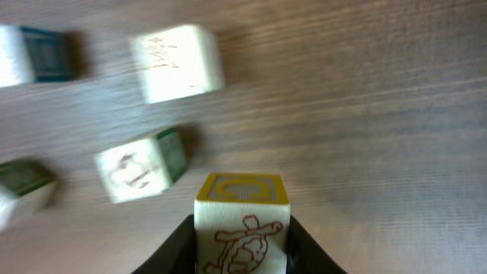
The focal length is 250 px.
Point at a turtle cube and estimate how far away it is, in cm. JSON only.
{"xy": [242, 208], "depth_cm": 7.6}
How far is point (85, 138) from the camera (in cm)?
15.8
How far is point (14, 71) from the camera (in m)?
0.123
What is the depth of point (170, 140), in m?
0.140
